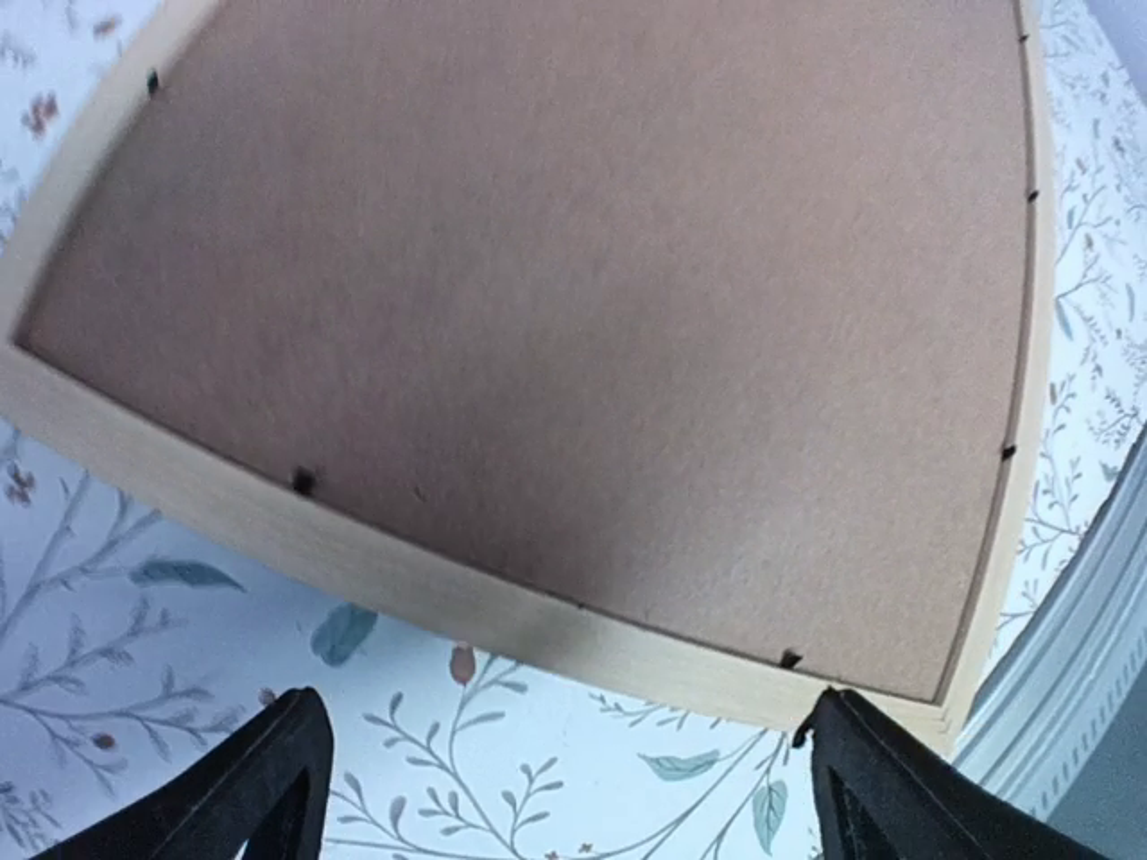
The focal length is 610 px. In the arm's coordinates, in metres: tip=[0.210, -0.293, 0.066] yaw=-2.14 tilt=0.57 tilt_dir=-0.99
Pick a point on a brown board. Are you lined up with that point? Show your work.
Brown board: pixel (622, 303)
Where the gripper would land: (516, 645)
Gap right in the picture ~ 0.027 m
Gap up in the picture ~ 0.087 m
Picture right, in the arm's axes = (cos(yaw), sin(yaw)) = (cos(-2.14), sin(-2.14)) = (-0.539, -0.842)
Picture up, in the arm's axes = (-sin(yaw), cos(yaw)) = (0.842, -0.539)
Move = gap right * picture right + gap up * picture up = 0.027 * (-0.539, -0.842) + 0.087 * (0.842, -0.539) = (0.059, -0.070) m
Target = tip + move = (0.210, -0.293) + (0.059, -0.070) = (0.269, -0.363) m
Distance to move = sqrt(0.059**2 + (-0.070)**2) = 0.092 m
Lined up (within 0.02 m)? 0.092 >= 0.02, so no
